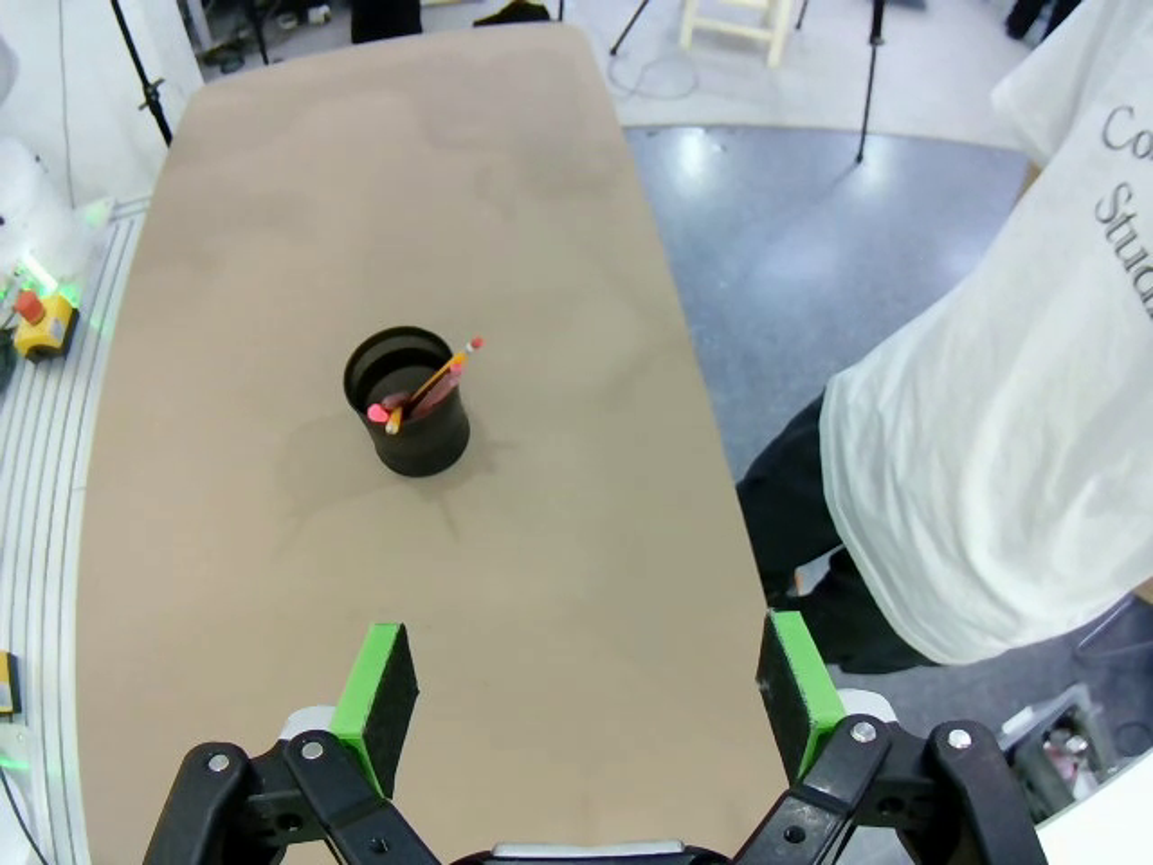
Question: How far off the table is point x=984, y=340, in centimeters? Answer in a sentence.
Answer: Point x=984, y=340 is 16.0 centimetres above the table.

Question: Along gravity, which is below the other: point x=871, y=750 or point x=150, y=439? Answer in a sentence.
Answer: Of point x=871, y=750 and point x=150, y=439, point x=150, y=439 is lower.

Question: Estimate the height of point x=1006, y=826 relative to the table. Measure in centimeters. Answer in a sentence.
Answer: Measured up from the table, point x=1006, y=826 is at 41.3 centimetres.

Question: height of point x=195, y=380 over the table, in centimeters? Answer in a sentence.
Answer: Measured up from the table, point x=195, y=380 is at 0.0 centimetres.

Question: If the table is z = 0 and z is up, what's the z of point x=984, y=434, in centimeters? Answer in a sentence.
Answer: Relative to the table, the height of point x=984, y=434 is 12.4 centimetres.

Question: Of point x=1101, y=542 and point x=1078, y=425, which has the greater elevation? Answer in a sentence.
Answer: The one that's higher is point x=1078, y=425.

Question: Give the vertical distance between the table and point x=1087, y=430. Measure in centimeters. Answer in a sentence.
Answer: Point x=1087, y=430 is 20.4 centimetres above the table.

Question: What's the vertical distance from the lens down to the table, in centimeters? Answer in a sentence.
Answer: The camera is 49.3 centimetres above the table.

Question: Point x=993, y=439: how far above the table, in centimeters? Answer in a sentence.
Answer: Point x=993, y=439 is 12.8 centimetres above the table.

